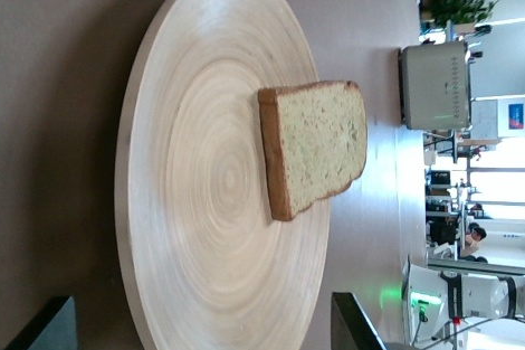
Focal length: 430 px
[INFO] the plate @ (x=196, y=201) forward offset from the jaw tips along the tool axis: 125 mm
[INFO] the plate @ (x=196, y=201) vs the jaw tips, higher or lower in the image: higher
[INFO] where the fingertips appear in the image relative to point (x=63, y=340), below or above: above
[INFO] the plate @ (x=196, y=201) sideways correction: 14 mm left
